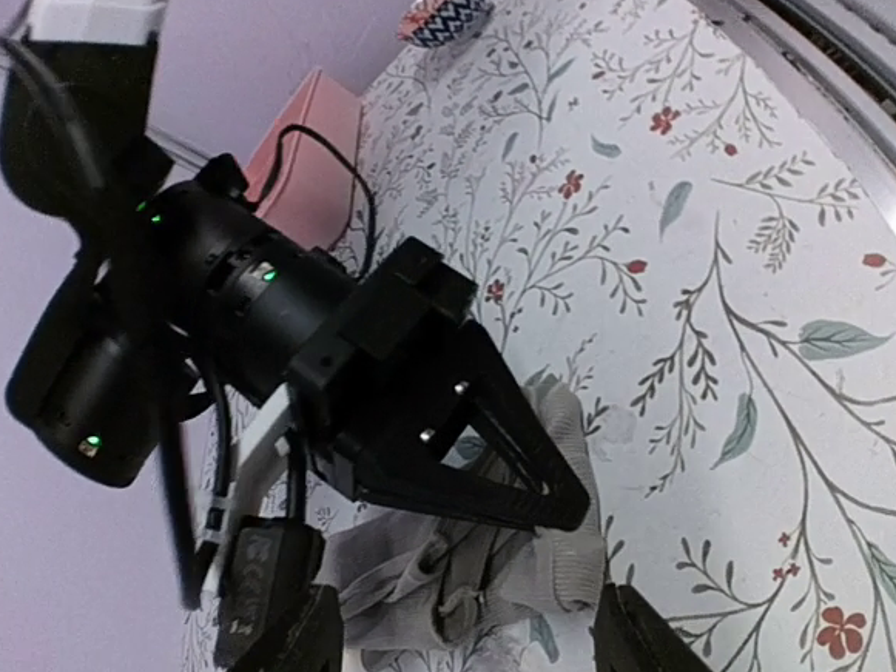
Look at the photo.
How close are the fingertips to the ribbed cloth near [421, 580], distance-wise?
=> 13.5 cm
